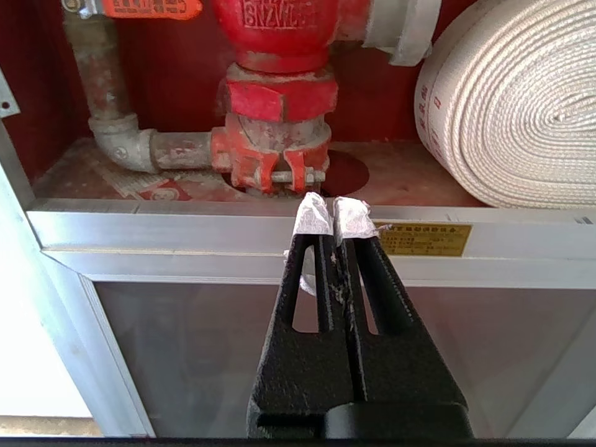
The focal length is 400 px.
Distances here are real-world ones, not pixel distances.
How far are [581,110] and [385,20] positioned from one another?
0.17m

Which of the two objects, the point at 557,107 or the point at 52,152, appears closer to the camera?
the point at 557,107

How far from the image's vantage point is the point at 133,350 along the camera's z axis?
0.41 metres

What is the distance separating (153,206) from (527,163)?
0.994ft

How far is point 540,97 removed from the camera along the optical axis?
0.977 ft

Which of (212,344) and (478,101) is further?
(212,344)

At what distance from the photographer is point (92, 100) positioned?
13.11 inches

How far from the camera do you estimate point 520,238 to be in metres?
0.32

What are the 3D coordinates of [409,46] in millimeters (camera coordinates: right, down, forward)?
(80, -126, 286)

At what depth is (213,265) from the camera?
0.34 metres

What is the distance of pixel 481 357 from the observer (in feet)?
1.40

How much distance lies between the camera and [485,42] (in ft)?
0.91

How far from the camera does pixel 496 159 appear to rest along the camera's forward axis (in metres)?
0.32

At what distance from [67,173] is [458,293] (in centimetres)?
38.3

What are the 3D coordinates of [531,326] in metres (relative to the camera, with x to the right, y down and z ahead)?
(0.231, 0.103, 0.395)

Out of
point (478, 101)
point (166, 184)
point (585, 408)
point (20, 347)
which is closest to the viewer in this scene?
point (478, 101)

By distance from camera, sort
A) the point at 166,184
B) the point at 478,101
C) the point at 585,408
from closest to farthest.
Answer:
1. the point at 478,101
2. the point at 166,184
3. the point at 585,408

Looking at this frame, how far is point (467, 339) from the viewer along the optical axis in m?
0.41

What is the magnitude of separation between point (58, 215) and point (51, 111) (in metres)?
0.13

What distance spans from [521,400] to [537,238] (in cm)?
27.4

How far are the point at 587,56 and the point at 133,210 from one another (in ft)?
1.16

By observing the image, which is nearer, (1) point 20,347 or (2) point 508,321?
(2) point 508,321

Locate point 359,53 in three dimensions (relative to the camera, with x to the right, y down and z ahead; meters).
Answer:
(0.059, -0.162, 0.382)
